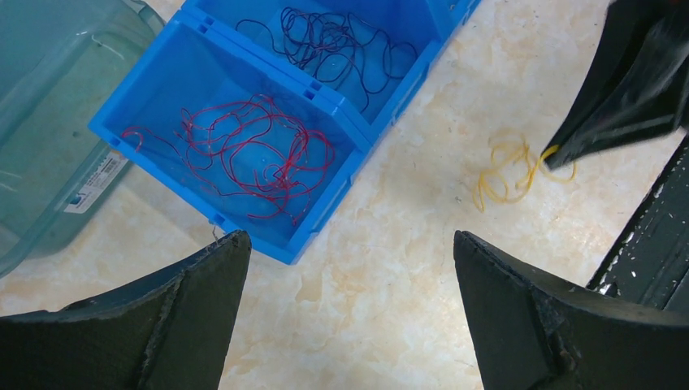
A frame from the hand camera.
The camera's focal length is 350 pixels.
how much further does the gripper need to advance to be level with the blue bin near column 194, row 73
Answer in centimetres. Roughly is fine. about 29 centimetres
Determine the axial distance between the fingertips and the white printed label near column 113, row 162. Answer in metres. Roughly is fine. about 0.21 metres
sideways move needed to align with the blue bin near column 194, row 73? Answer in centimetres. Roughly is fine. left 18 centimetres
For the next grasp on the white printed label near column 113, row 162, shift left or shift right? left
